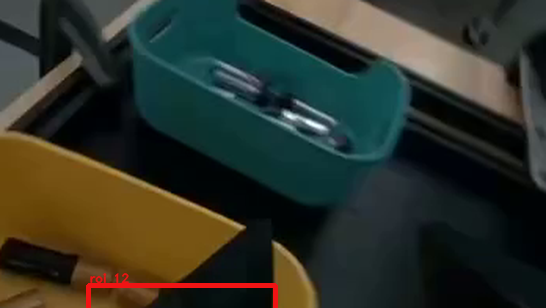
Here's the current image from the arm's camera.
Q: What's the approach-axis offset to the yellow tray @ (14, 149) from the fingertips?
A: Estimated 92 millimeters.
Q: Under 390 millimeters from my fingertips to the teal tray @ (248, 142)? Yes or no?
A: Yes.
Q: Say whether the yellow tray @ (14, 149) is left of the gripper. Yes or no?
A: Yes.
